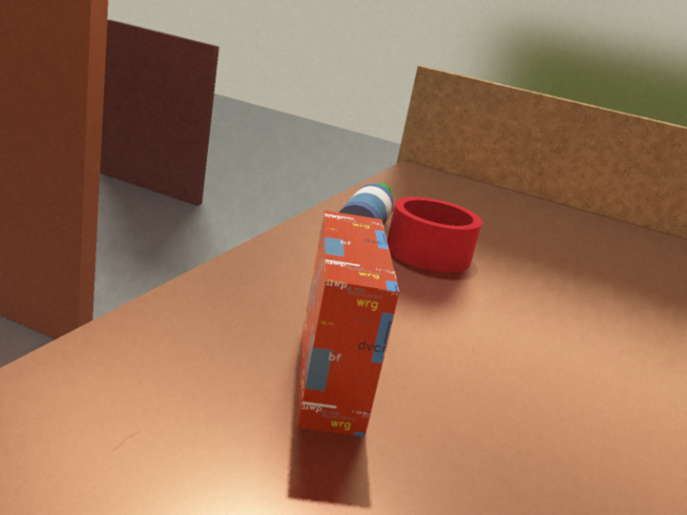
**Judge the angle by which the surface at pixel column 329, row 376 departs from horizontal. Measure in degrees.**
90 degrees.

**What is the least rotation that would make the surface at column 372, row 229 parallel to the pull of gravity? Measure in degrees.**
90 degrees.

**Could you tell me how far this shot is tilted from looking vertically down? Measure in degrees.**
68 degrees.

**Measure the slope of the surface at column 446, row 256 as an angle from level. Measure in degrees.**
90 degrees.

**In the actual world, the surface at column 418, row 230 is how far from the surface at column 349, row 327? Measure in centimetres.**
31.1 cm.

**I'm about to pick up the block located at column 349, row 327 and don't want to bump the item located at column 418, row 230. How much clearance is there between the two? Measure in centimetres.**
18.6 cm.

